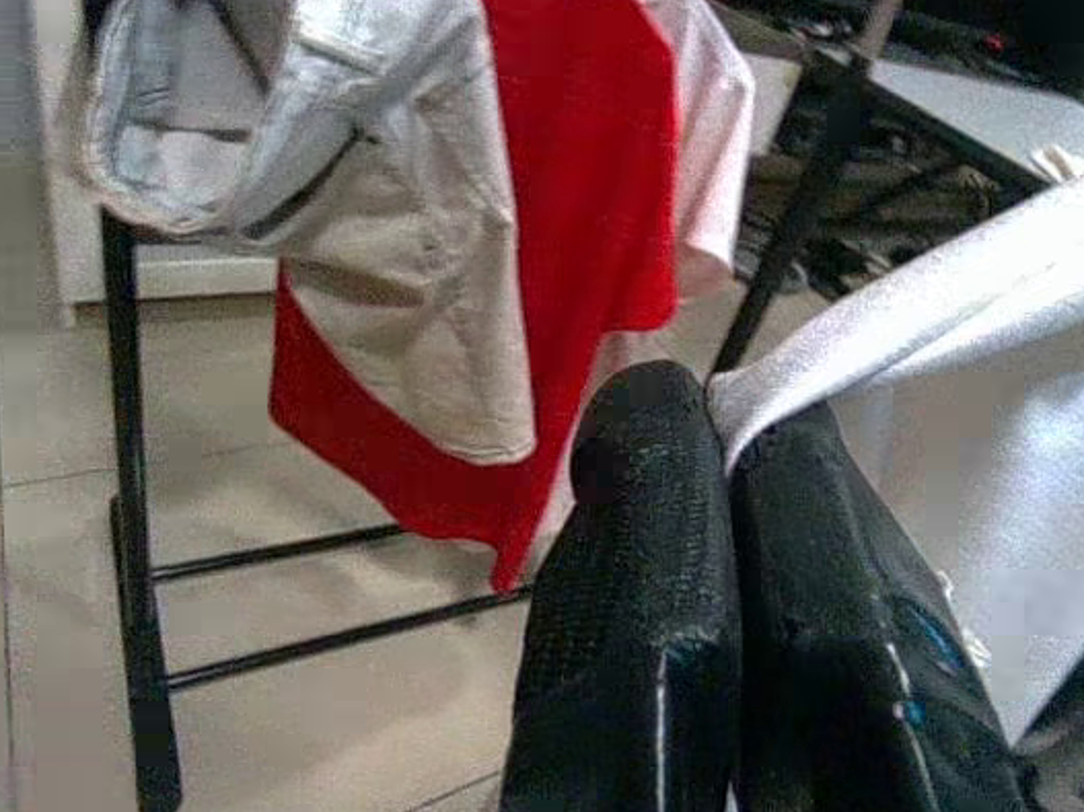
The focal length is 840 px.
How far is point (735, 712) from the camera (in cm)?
6.0
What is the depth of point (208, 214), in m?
0.546
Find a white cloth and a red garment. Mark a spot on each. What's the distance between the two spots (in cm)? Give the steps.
White cloth: pixel (363, 169), depth ≈ 59.9 cm
Red garment: pixel (585, 72), depth ≈ 63.8 cm
Difference in the image plane ≈ 17.7 cm
Depth difference = 63.8 − 59.9 = 3.9 cm
Straight-line distance = √(difference in the image plane² + depth difference²) = √(17.7² + 3.9²) = 18.1 cm
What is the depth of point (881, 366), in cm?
8.2
